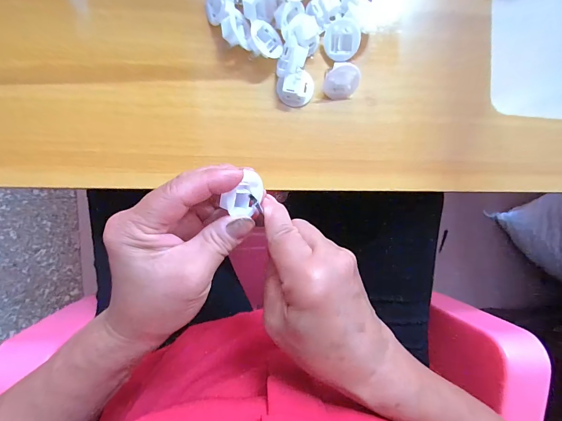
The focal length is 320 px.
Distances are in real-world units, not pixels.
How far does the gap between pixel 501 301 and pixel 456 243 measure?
0.185 m

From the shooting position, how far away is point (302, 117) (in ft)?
0.949

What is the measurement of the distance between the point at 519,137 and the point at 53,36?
44.0 centimetres

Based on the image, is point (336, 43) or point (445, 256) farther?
point (445, 256)

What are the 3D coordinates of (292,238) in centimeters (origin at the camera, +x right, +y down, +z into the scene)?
(0.7, 1.8, 20.0)

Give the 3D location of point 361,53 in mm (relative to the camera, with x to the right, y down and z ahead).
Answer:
(76, -148, 299)

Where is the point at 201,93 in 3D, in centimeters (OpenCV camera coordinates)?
(-7.0, -10.2, 27.8)

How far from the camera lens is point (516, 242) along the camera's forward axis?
0.819 m

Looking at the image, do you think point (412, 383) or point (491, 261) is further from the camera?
point (491, 261)

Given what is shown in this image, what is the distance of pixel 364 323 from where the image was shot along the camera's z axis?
0.627ft

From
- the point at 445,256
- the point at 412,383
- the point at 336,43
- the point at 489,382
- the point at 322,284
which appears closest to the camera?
the point at 322,284

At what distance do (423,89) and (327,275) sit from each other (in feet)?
0.736

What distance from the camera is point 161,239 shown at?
0.610 ft

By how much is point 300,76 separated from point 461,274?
875mm

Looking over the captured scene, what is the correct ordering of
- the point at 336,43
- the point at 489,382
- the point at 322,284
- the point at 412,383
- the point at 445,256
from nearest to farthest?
1. the point at 322,284
2. the point at 412,383
3. the point at 336,43
4. the point at 489,382
5. the point at 445,256

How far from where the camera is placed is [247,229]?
20.5 centimetres

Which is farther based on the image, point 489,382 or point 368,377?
point 489,382

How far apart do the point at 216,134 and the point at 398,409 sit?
24.2 centimetres

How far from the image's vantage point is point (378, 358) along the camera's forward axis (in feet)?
0.640

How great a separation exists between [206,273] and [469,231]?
920 millimetres

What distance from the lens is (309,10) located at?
286 mm

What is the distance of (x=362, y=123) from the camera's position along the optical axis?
0.293 meters

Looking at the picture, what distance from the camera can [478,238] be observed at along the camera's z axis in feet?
2.909
